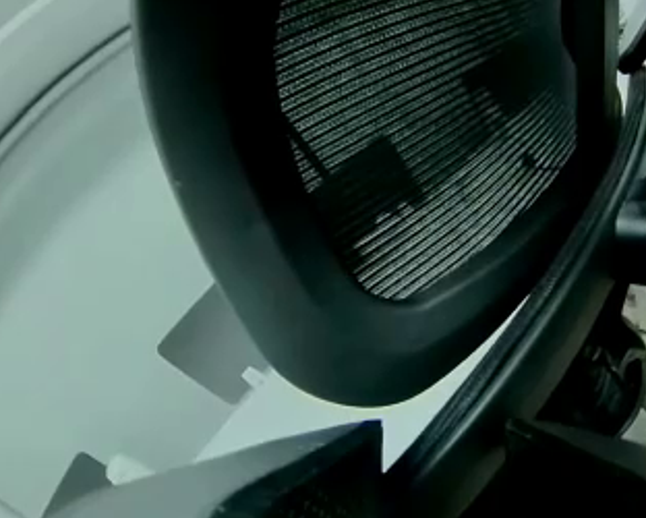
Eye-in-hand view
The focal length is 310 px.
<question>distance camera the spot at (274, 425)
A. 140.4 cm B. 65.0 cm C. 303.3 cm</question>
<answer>B</answer>
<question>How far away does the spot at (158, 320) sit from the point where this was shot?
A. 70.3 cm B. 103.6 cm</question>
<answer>A</answer>
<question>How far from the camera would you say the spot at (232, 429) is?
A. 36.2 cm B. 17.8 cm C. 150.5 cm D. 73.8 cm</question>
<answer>D</answer>
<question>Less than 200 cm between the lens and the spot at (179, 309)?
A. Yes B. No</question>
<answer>A</answer>
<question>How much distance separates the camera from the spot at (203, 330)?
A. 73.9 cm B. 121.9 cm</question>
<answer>A</answer>
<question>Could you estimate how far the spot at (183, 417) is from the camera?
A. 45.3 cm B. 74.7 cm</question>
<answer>B</answer>
